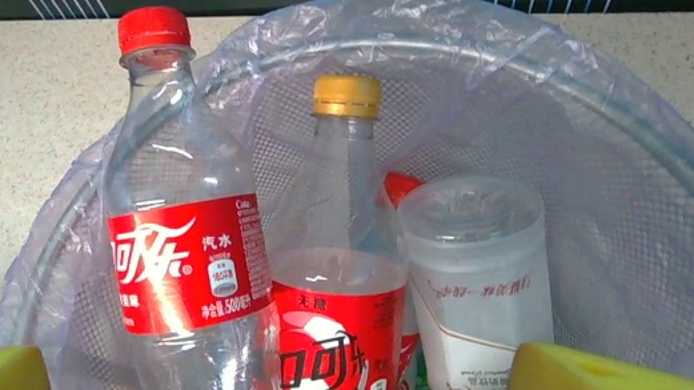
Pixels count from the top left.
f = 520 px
Please estimate how far the yellow cap seen at 345,96 lies from the red cap seen at 144,27. Answer in millimeters.
Answer:
approx 90 millimetres
Say the depth of the red cap seen at 144,27. Answer in millimeters.
Answer:
I'd say 212 millimetres.
What's the end-to-end length of the red cap seen at 144,27 in millimeters?
Answer:
Somewhere around 28 millimetres.
What would a ruler say the yellow cap seen at 345,96 is, lengthwise in millimeters?
Answer:
I'd put the yellow cap seen at 345,96 at 30 millimetres.
From this photo, how wide is the red cap seen at 144,27 in millimeters?
Answer:
Roughly 16 millimetres.
how wide the yellow cap seen at 345,96 is in millimeters?
Answer:
Around 18 millimetres across.
